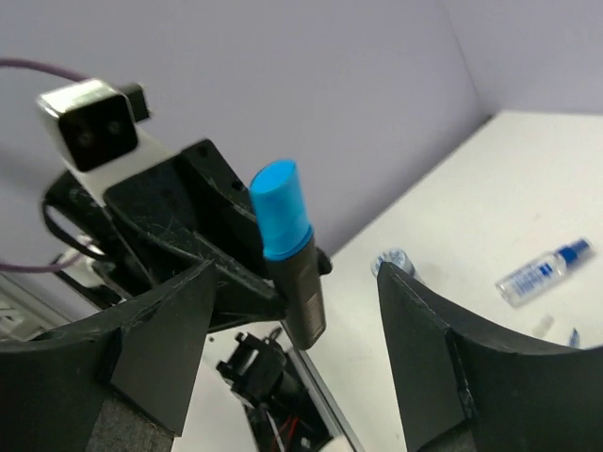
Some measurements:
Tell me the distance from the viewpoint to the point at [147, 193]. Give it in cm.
about 20.8 cm

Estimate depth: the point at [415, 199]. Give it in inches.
about 31.8 in

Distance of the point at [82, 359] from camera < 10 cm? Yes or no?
yes

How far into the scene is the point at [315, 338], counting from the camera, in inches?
about 7.9 in

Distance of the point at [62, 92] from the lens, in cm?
about 20.1 cm

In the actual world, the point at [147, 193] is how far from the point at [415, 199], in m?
about 0.682 m

